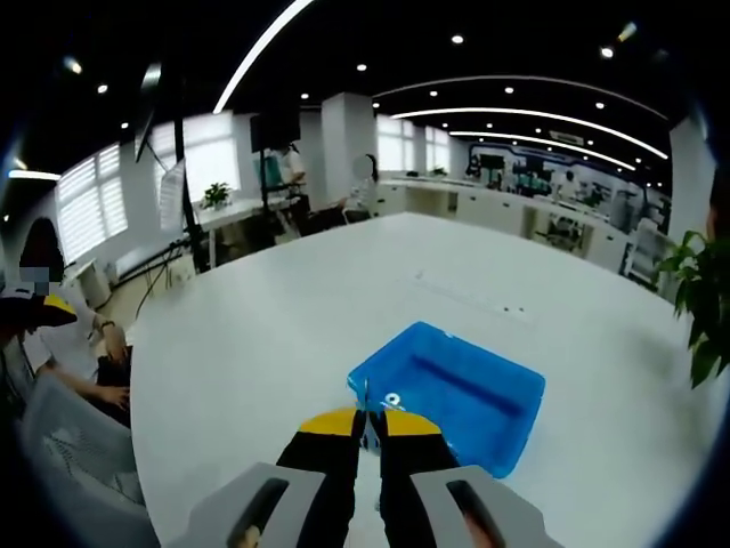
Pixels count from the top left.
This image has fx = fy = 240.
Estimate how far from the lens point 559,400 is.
About 205mm.
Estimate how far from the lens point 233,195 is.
About 3566mm.
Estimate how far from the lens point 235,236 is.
About 2397mm.
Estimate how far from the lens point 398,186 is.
About 2992mm.
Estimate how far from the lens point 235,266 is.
About 614mm.
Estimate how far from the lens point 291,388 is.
About 260mm.
